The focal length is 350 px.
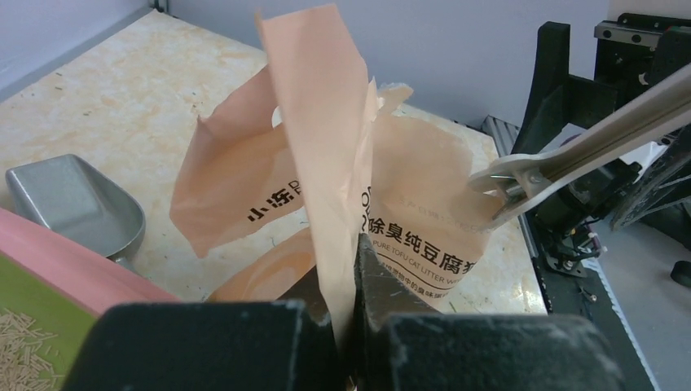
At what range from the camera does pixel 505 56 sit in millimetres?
708

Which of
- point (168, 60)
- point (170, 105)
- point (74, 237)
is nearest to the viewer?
point (74, 237)

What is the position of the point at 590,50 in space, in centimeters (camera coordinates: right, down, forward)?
(47.0, -28.4, 68.4)

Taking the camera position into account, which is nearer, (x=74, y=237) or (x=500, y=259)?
(x=74, y=237)

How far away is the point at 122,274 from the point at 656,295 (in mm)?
721

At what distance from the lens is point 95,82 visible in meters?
0.47

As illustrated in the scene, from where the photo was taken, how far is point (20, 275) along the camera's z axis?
0.856ft

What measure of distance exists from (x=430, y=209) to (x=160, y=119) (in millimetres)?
424

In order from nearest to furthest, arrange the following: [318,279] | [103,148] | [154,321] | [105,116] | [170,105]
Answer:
1. [154,321]
2. [318,279]
3. [103,148]
4. [105,116]
5. [170,105]

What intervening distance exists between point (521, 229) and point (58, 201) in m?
0.60

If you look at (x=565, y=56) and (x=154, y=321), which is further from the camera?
(x=565, y=56)

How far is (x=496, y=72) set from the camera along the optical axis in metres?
0.73

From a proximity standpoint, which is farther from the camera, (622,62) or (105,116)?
(105,116)

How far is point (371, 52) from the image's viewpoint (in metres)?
0.72

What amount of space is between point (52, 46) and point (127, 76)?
0.317 ft

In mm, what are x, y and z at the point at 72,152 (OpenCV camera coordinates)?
(-306, -47, 382)

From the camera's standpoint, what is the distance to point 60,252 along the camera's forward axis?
20.0 centimetres

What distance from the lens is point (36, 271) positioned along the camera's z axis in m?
0.19

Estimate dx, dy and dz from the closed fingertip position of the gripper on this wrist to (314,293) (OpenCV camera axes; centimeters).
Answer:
(-0.9, 0.4, -6.5)

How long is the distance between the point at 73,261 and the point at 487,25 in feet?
2.39

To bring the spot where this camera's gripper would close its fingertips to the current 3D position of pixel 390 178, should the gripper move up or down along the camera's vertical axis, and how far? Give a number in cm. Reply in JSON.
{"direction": "up", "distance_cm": 2.7}

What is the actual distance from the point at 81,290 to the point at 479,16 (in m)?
0.72

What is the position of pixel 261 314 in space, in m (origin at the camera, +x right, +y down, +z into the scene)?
(-0.009, 0.011, 0.034)

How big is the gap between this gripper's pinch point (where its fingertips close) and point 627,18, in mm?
254

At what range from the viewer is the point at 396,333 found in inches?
1.30

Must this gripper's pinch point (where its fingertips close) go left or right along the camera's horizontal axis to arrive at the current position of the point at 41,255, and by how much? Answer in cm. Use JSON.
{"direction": "left", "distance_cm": 17.1}

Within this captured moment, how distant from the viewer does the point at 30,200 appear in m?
0.31
